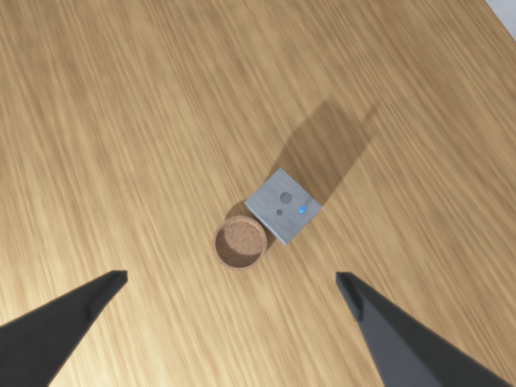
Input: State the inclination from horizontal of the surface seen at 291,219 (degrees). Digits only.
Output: 0
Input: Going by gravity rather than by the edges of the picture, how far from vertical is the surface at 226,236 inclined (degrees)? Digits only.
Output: 90
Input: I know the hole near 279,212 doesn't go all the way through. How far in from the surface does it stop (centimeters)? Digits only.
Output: 0.7
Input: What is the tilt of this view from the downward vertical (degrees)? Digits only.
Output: 13
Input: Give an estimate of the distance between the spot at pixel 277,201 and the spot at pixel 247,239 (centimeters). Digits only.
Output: 8.9
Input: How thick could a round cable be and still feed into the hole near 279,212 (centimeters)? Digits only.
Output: 0.9
